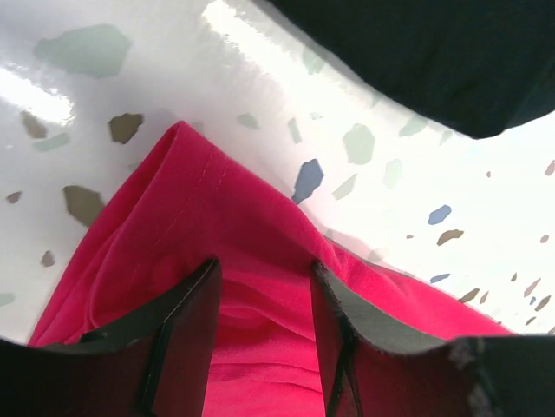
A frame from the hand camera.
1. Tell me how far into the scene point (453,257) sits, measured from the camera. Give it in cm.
about 21 cm
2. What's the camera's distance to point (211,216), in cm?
about 13 cm
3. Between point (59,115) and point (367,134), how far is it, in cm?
about 11 cm
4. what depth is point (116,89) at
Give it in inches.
about 4 in
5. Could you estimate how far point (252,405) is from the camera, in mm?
about 200 mm
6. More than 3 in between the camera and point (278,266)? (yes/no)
yes
